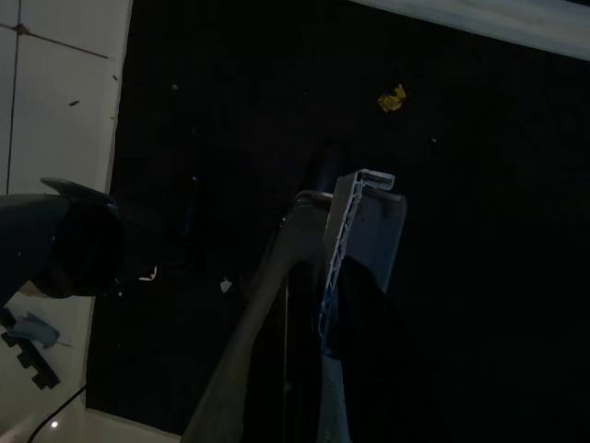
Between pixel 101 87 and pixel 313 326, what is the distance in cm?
69.0

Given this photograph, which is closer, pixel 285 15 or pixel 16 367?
pixel 285 15

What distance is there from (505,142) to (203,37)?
1.685 ft

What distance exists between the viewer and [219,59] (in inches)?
23.55

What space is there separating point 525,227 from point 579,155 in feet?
0.443

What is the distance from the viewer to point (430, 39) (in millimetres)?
562

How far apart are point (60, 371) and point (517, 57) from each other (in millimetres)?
1021

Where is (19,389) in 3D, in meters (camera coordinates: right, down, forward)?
(-0.579, 0.365, 0.777)

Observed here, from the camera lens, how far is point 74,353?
74.8 centimetres

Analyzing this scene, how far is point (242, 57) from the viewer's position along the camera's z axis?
594mm

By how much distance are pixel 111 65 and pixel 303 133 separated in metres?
0.348

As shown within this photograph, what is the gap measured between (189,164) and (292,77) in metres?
0.229

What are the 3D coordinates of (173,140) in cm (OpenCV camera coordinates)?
(-20.7, -13.1, 63.6)

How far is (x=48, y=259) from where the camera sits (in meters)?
0.307

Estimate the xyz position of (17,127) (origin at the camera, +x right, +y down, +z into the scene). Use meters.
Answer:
(-0.505, -0.162, 0.671)

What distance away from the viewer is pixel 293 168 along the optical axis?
624 millimetres

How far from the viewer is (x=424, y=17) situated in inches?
21.88

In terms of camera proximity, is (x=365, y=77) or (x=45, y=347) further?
(x=45, y=347)

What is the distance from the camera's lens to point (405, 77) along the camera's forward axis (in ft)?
1.889

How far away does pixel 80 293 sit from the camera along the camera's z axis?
35.1 cm
